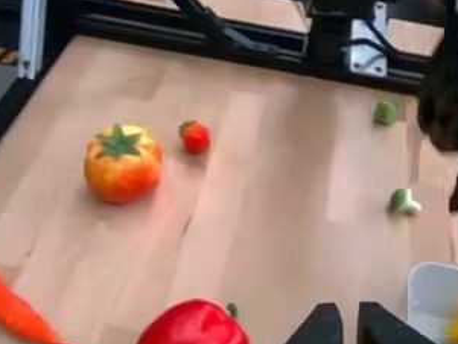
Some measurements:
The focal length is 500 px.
The width across the orange tomato works out to 7.3 cm.
